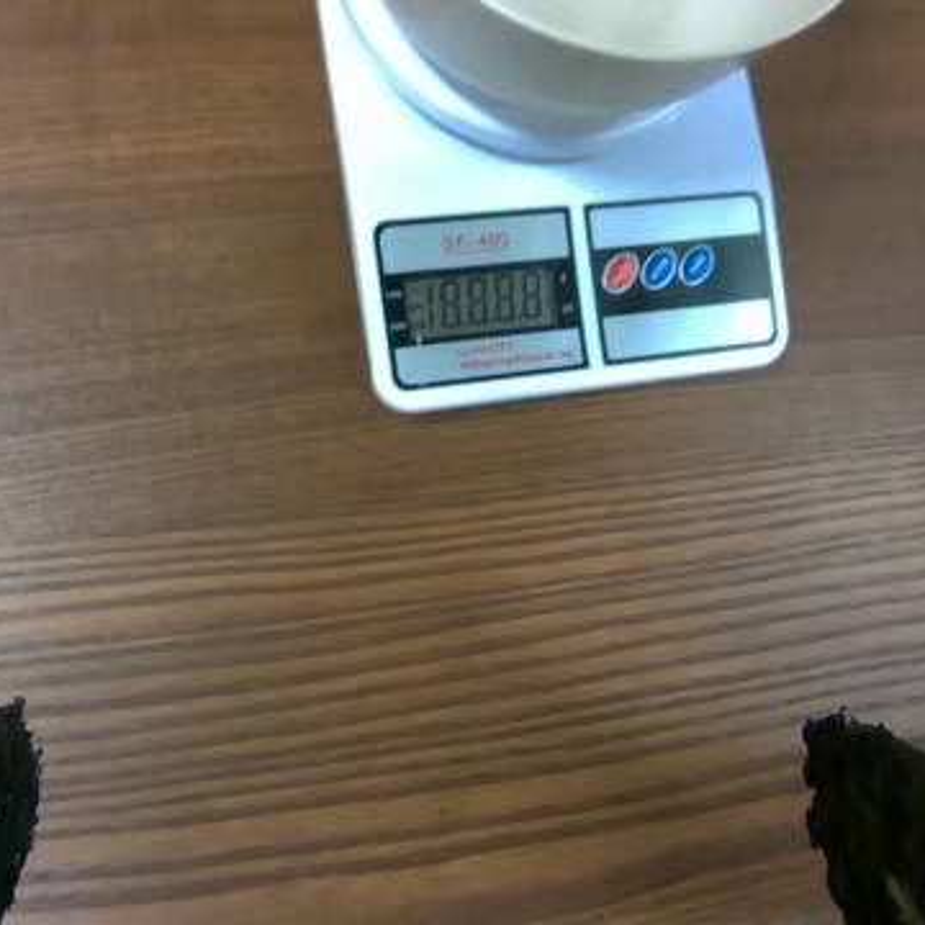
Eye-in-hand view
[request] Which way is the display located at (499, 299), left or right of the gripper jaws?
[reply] right
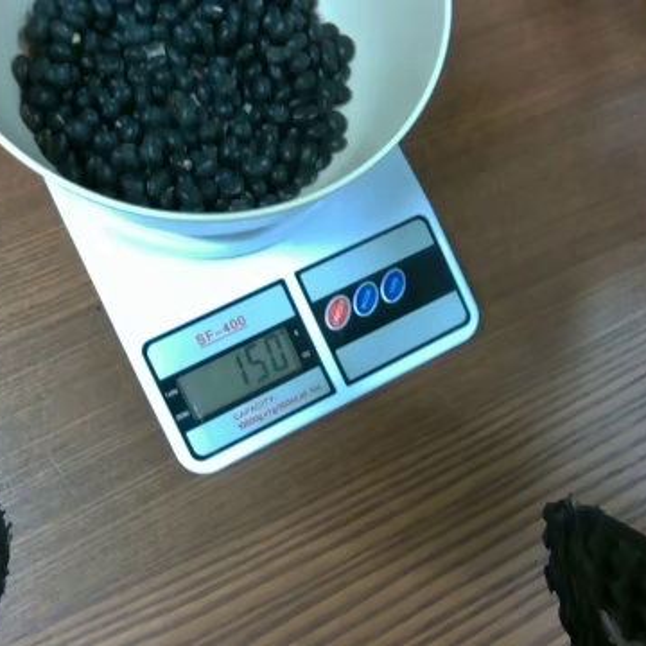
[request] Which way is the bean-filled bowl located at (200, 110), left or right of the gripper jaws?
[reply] left
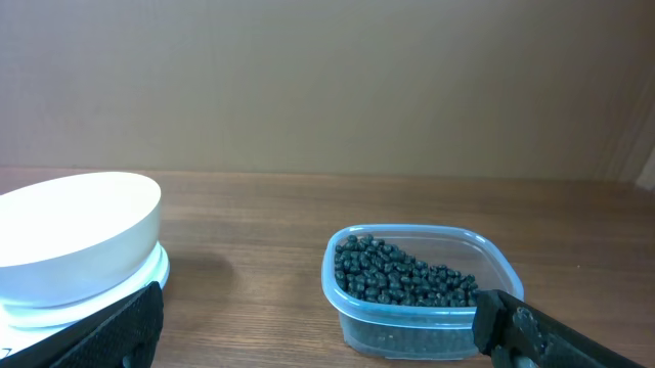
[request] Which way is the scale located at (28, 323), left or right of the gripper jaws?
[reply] left
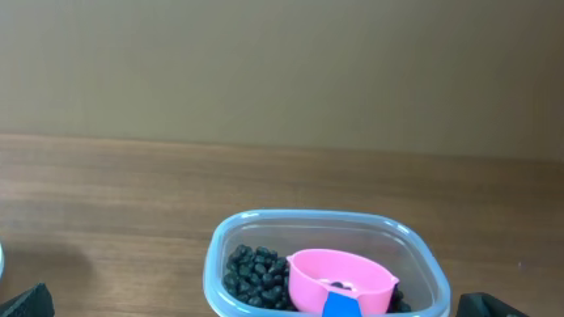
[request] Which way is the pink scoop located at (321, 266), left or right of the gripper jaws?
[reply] right
